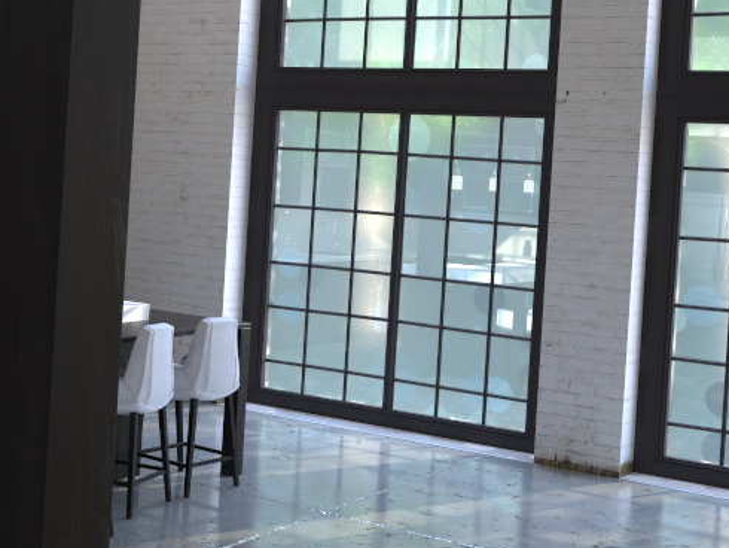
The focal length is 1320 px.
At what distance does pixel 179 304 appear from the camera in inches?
390

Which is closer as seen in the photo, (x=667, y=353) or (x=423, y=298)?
(x=667, y=353)

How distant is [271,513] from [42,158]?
16.7ft

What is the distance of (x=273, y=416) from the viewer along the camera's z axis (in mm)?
9455

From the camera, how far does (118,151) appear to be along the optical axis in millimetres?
2031

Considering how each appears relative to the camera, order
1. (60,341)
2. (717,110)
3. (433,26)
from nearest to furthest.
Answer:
(60,341) < (717,110) < (433,26)

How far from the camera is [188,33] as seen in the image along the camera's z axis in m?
9.79

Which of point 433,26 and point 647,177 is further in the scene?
point 433,26

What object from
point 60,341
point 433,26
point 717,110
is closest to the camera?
point 60,341

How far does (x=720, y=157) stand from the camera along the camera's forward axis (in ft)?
27.0

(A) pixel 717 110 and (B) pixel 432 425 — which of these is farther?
(B) pixel 432 425

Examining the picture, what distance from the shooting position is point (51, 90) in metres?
1.93

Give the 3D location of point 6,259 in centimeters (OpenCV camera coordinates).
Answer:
(-55, -2, 199)

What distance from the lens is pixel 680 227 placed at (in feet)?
27.5

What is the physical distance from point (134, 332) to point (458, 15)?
3566 mm

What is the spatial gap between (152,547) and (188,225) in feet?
13.5

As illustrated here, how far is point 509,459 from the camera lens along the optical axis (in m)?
8.60

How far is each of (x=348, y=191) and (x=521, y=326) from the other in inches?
63.1

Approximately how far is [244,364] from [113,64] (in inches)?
221

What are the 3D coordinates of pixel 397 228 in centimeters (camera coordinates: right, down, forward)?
(23, -32, 930)

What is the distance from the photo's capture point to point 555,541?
6743 millimetres

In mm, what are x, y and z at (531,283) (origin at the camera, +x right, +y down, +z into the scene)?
(1099, 58, 8862)

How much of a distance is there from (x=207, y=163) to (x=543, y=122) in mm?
2542
